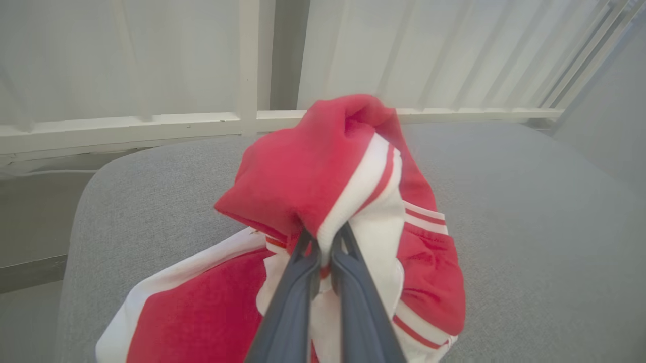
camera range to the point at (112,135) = 0.471 m
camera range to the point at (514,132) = 0.489 m
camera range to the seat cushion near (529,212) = 0.306 m
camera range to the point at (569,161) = 0.446 m
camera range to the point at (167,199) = 0.255 m
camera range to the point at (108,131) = 0.467 m
